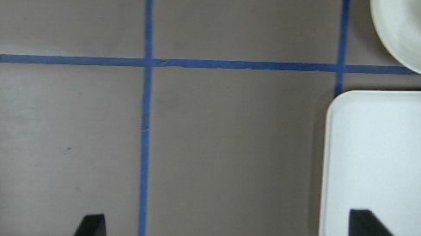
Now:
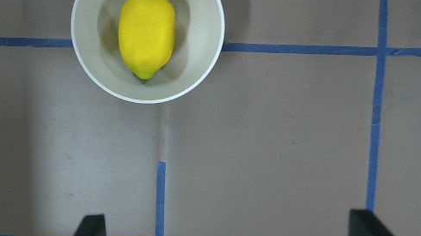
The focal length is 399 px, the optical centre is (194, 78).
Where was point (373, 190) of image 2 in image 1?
[146, 190]
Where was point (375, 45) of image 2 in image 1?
[142, 56]
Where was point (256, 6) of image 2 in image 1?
[26, 19]
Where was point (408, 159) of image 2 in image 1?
[177, 161]
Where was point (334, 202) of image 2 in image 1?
[110, 202]
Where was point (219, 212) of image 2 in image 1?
[2, 213]
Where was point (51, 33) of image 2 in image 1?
out of view
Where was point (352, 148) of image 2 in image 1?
[125, 153]
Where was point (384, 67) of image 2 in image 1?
[151, 77]
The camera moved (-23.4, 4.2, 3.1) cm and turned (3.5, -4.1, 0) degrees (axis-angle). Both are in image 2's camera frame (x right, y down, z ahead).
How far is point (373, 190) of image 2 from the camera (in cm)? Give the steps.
In image 1: (146, 190)
Lens distortion: small
Without the rotation = (146, 190) rotated by (-3.5, 4.1, 0) degrees = (174, 216)
Parallax in x = 174 − 373 = -199 px
Pixels from centre = 174 − 194 = -20 px
Depth = (focal length × move right − pixels from centre × move ahead) / parallax = (399 × (-23.4) − (-20) × 3.1) / (-199) = (-9336.6 − (-62)) / (-199) = -9274.6 / (-199) = 46.6 cm
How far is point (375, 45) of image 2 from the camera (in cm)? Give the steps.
In image 1: (142, 56)
Lens distortion: small
Without the rotation = (142, 56) rotated by (-3.5, 4.1, 0) degrees = (171, 80)
Parallax in x = 171 − 375 = -204 px
Pixels from centre = 171 − 194 = -23 px
Depth = (focal length × move right − pixels from centre × move ahead) / parallax = (399 × (-23.4) − (-23) × 3.1) / (-204) = (-9336.6 − (-71.3)) / (-204) = -9265.3 / (-204) = 45.4 cm
